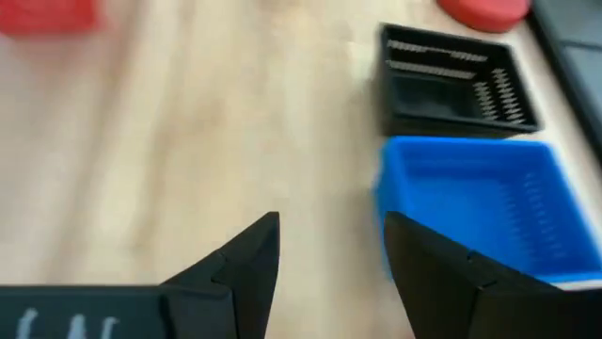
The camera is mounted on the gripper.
> Measure how far pixel <529, 185> and pixel <319, 309> are from each other. (in m)
0.213
> Is pixel <268, 67> farther from the camera than pixel <529, 185>, or is it the other way around?
pixel <268, 67>
> Distance from camera: which is greater, pixel <164, 120> or pixel <319, 309>?
pixel <164, 120>
> Looking at this photo, what's the depth of pixel <306, 264>, in m?
0.246
> Estimate the distance between the camera and pixel <261, 296>. (in m)
0.078
> Report the depth value at pixel <95, 123>. (in m)
0.259
